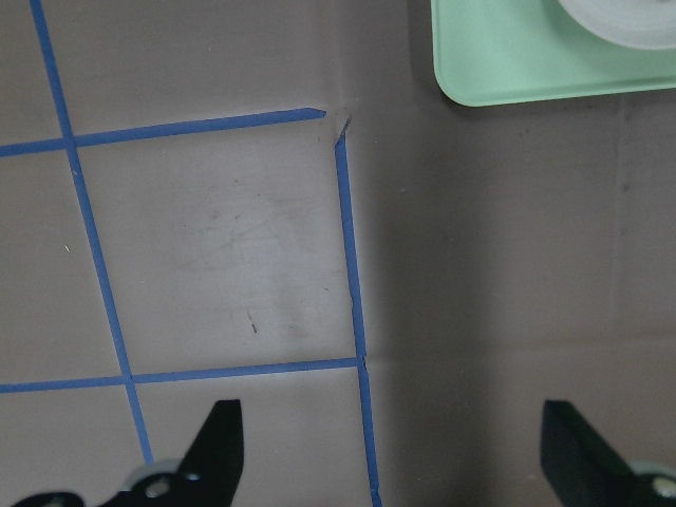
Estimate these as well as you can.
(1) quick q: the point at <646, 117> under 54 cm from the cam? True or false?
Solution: true
